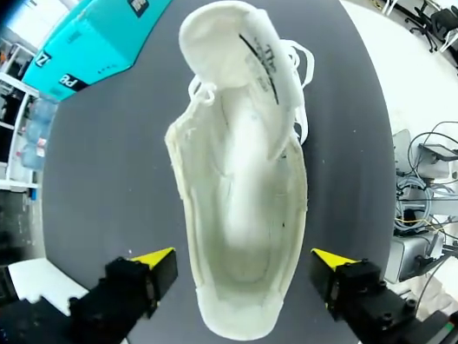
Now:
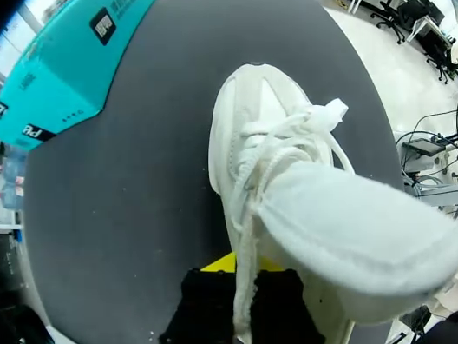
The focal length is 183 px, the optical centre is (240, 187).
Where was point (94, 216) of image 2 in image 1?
[110, 143]
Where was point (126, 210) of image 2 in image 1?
[137, 137]
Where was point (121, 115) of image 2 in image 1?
[148, 70]
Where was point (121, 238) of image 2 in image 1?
[128, 159]
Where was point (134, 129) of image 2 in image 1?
[155, 79]
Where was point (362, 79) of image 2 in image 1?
[360, 56]
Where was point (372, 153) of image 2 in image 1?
[360, 115]
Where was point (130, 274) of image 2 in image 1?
[127, 190]
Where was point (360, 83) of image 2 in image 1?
[357, 59]
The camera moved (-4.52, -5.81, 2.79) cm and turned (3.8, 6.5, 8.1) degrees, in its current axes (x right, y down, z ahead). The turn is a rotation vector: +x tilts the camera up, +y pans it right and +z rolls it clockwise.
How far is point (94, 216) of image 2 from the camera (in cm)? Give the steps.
Same point in image 1: (110, 143)
Lens distortion: too large to triangulate
Estimated depth ≈ 16.9 cm
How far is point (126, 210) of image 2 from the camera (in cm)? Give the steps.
Same point in image 1: (137, 137)
Lens distortion: too large to triangulate
Estimated depth ≈ 17.1 cm
